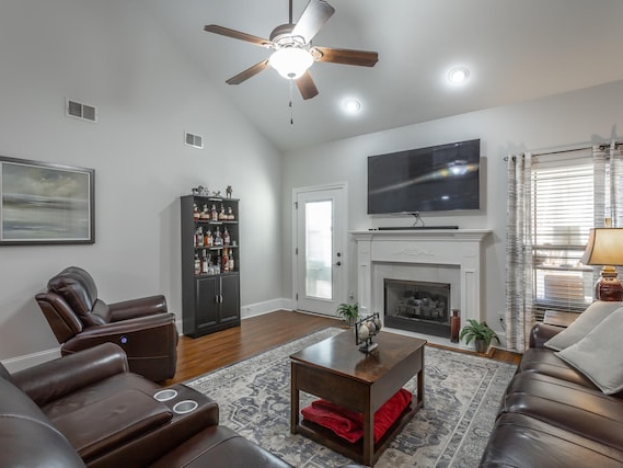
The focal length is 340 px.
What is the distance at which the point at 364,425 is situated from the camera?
1972 mm

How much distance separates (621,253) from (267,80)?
13.9ft

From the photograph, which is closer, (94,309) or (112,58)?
(94,309)

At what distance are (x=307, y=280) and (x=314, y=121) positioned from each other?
261 centimetres

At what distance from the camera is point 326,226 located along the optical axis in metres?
5.56

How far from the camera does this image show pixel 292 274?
597 centimetres

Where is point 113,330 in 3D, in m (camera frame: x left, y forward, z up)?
(1.59, 2.66, -0.77)

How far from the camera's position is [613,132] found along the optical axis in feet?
11.4

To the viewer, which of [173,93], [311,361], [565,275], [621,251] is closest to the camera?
[311,361]

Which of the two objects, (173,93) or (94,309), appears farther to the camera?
(173,93)

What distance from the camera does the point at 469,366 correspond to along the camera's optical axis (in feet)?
11.3

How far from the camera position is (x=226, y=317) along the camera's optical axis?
4.77 meters

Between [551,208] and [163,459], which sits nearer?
[163,459]

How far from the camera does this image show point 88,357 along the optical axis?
1982mm

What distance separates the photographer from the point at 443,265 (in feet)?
14.4

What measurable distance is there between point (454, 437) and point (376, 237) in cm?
293

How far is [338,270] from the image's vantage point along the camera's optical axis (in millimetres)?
5411

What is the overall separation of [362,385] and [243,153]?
4.33 metres

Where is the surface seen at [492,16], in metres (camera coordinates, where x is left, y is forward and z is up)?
(-1.72, 3.25, 2.07)

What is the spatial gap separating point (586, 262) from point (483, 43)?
92.4 inches

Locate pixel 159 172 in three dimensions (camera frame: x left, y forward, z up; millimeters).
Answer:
(1986, 4326, 797)

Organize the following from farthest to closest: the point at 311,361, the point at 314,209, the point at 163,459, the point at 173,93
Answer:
1. the point at 314,209
2. the point at 173,93
3. the point at 311,361
4. the point at 163,459

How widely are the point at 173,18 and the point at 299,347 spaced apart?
4.29 m
